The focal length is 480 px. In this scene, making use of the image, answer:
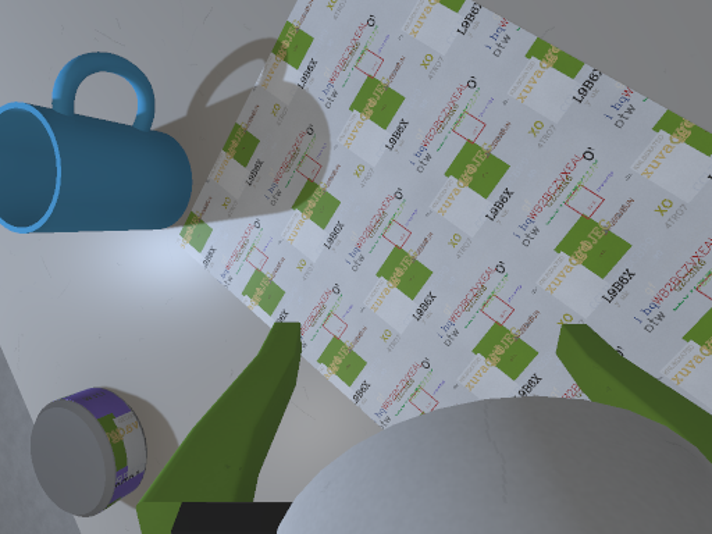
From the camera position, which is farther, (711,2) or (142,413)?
(142,413)

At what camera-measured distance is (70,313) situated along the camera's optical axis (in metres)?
0.373

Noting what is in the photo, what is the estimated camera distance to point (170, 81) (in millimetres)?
313

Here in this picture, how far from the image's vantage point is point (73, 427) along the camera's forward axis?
12.98 inches

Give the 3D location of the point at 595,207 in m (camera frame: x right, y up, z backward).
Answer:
(0.110, 0.027, -0.221)

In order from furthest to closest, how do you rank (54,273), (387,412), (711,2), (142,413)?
(54,273)
(142,413)
(387,412)
(711,2)

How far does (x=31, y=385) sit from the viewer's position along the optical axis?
0.400 meters

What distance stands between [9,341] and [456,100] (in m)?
0.408

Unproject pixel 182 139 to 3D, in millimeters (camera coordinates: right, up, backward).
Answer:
(-112, 83, -313)

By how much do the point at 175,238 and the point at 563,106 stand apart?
245 millimetres

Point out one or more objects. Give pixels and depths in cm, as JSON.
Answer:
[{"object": "mug", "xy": [91, 162], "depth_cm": 24.6}, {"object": "can", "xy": [88, 451], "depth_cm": 32.6}]

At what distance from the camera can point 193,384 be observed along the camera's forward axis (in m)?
0.329

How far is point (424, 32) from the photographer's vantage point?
24.5cm

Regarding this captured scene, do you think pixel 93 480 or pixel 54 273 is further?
pixel 54 273

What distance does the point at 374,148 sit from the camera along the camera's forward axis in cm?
26.1

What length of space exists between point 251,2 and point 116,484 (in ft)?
1.056

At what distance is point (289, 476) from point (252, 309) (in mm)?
108

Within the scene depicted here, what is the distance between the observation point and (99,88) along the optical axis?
1.110ft
